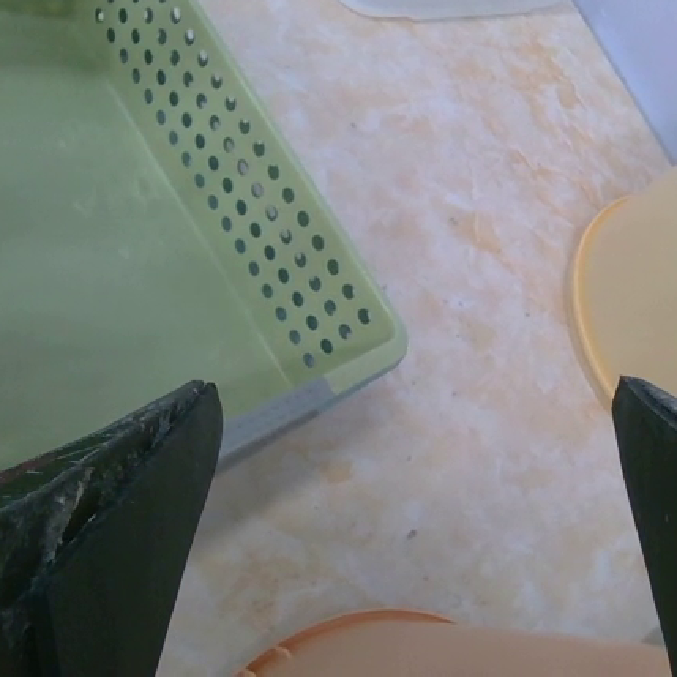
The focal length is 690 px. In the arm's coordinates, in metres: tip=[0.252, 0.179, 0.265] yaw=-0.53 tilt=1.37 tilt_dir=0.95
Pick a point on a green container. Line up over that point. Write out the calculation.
Green container: at (63, 270)
Spot straight below the gripper: (204, 546)
Offset right in the picture ≈ -0.094 m
Offset up in the picture ≈ 0.123 m
Picture right, in the arm's axes = (cos(yaw), sin(yaw)) = (cos(-0.53), sin(-0.53)) = (0.863, -0.506)
Picture up, in the arm's axes = (-sin(yaw), cos(yaw)) = (0.506, 0.863)
Move = offset right × picture right + offset up × picture up = -0.094 × (0.863, -0.506) + 0.123 × (0.506, 0.863) = (-0.019, 0.154) m
Goal = tip + move = (0.252, 0.179) + (-0.019, 0.154) = (0.233, 0.333) m
Distance to move = √((-0.019)² + 0.154²) = 0.155 m
Already lined up (within 0.02 m)? 0.155 ≥ 0.02, so no
